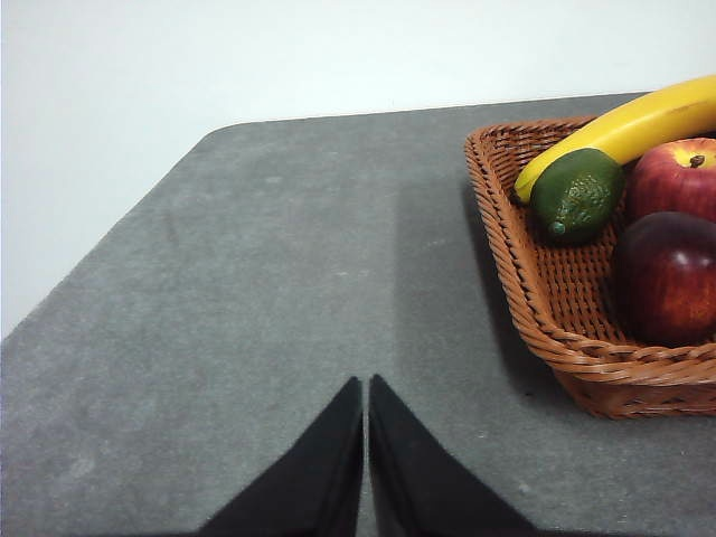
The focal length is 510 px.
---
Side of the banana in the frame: right.
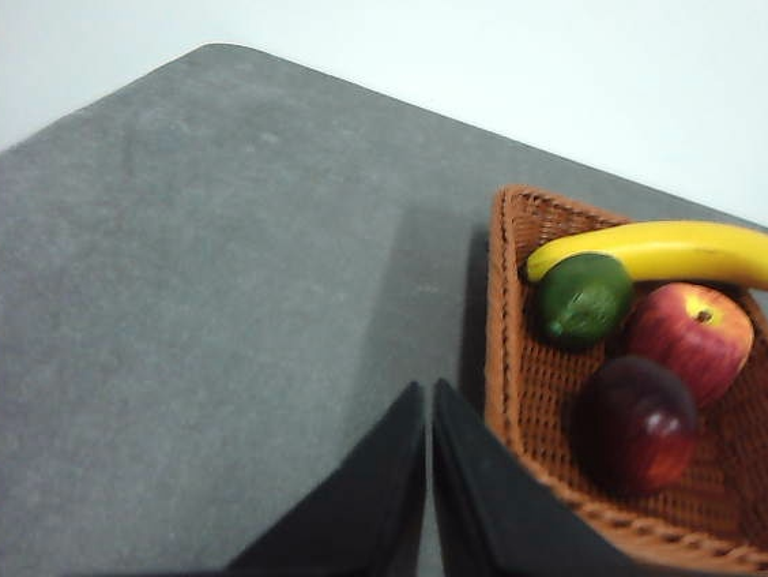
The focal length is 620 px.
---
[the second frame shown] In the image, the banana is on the right.
